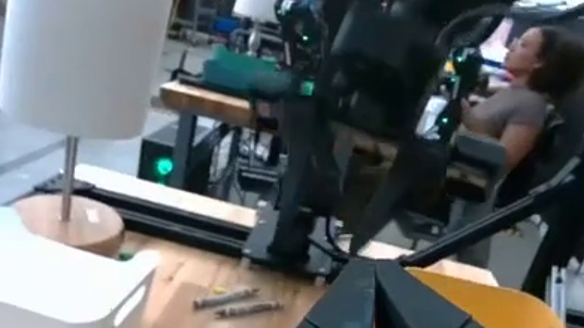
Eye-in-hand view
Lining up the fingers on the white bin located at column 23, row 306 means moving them 259 mm to the left and 157 mm down.
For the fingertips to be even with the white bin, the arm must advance 237 mm.
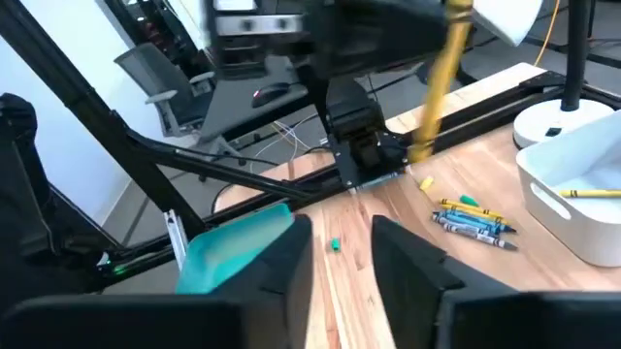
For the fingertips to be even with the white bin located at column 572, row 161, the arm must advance 288 mm.
